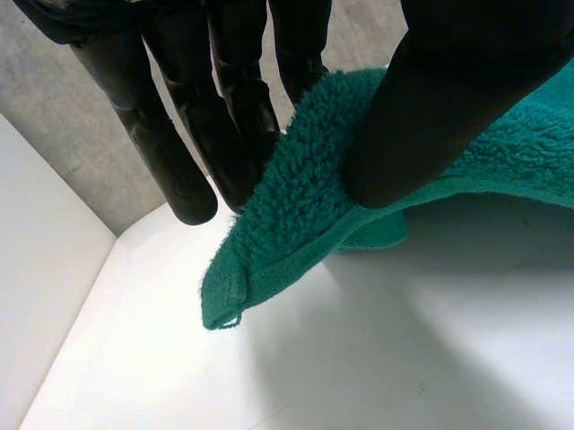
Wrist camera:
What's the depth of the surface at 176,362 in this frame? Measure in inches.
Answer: 9.8 inches.
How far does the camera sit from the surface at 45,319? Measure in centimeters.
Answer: 39.7 centimeters.
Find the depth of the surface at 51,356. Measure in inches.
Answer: 14.7 inches.
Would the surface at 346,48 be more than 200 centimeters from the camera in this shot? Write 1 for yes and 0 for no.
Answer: 0
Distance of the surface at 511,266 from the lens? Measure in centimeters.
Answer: 17.0 centimeters.
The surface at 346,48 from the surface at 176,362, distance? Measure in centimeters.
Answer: 60.1 centimeters.
